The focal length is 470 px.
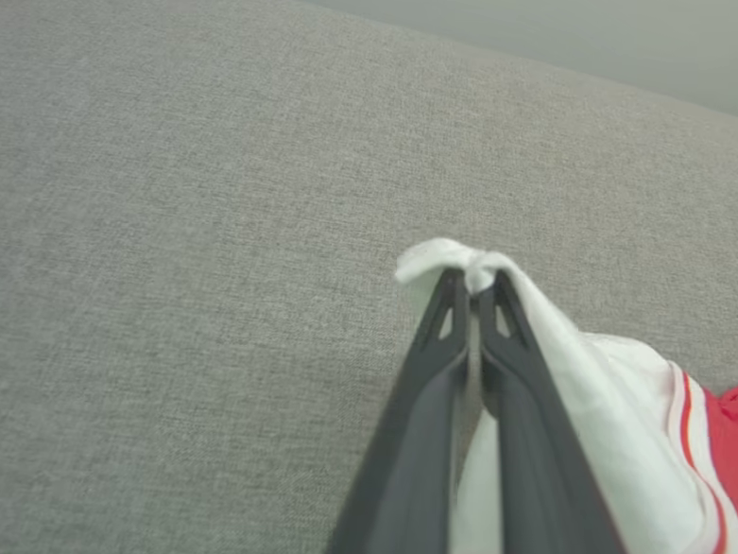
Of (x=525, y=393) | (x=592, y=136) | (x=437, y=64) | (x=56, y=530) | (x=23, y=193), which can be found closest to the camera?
(x=525, y=393)

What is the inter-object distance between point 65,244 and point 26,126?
0.08 metres

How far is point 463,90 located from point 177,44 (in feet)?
0.59

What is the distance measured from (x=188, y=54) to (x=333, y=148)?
0.390ft

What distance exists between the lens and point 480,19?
549 mm

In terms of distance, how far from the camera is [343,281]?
20.4cm

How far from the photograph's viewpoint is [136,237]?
210 mm

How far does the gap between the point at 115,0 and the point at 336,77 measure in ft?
0.56

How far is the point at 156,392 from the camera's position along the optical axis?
17.5 cm

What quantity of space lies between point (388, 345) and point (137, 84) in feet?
0.67

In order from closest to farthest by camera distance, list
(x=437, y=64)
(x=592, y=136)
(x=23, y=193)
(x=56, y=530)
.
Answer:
(x=56, y=530) < (x=23, y=193) < (x=592, y=136) < (x=437, y=64)

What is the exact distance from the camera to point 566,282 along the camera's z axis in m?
0.21

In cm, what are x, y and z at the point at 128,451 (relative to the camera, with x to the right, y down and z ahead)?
(-7.6, 5.6, 16.5)

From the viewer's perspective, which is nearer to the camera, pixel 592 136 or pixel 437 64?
pixel 592 136

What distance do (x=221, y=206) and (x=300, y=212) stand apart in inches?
1.36

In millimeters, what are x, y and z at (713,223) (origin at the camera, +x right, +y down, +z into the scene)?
(209, -32, 245)

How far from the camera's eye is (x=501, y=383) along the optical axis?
0.240 feet

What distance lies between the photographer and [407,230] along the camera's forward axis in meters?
0.22

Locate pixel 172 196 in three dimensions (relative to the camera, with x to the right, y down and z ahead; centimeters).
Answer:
(-8.7, -3.7, 22.3)

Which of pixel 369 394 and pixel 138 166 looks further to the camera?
pixel 138 166

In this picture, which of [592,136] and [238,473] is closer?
[238,473]

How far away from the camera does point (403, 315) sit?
0.20m

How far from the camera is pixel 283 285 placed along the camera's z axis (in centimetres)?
20.1
